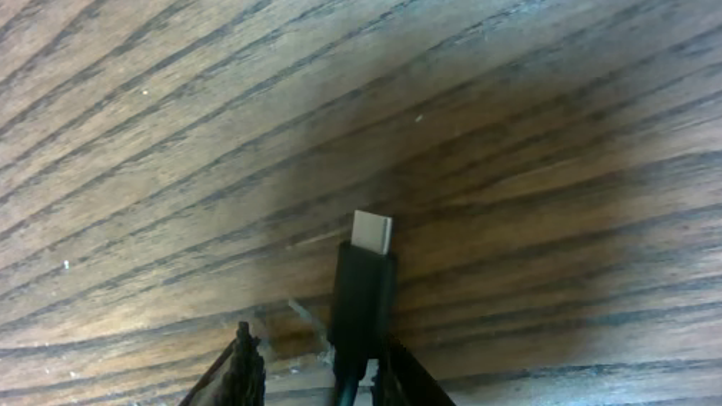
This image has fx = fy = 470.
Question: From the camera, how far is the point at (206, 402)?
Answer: Approx. 6.6 cm

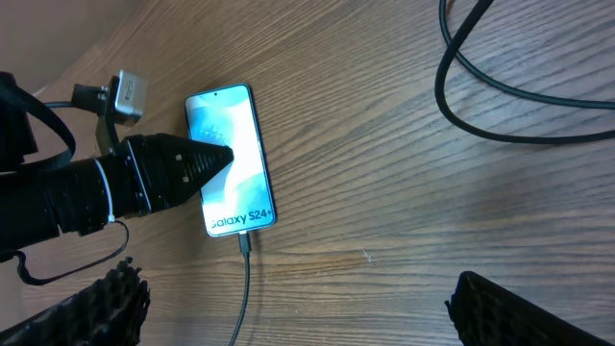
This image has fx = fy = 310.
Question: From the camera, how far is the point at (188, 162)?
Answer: Approx. 29.9 cm

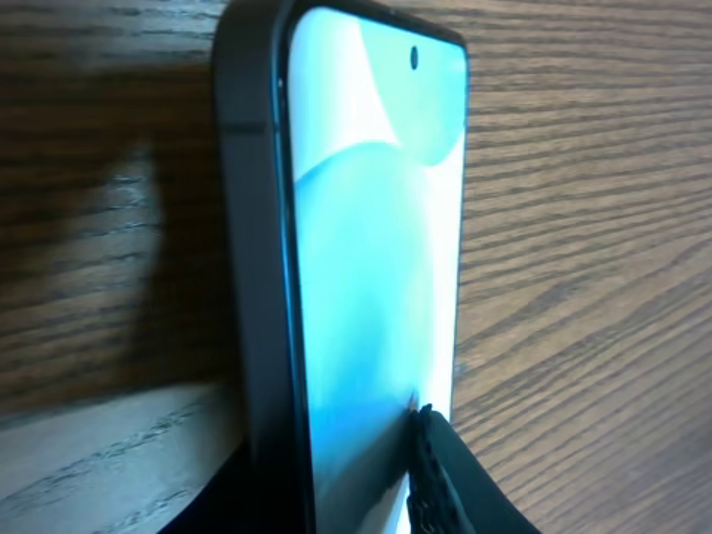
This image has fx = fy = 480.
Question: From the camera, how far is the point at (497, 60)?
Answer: Approx. 11.5 cm

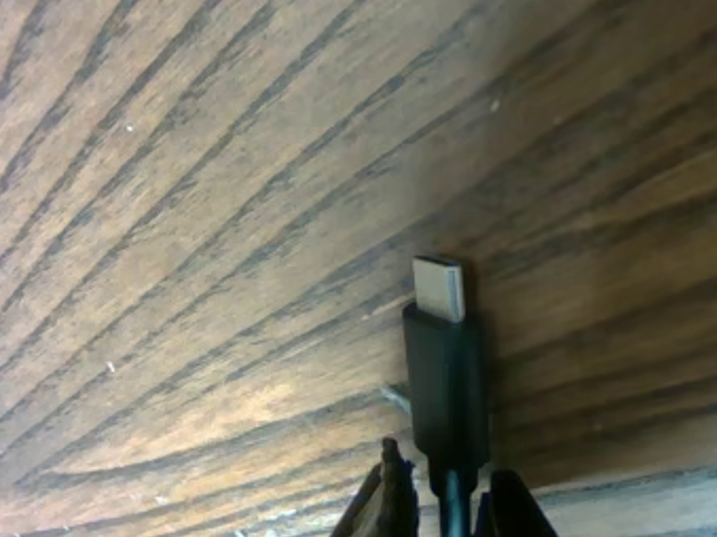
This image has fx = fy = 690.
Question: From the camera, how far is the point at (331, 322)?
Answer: Approx. 10.5 cm

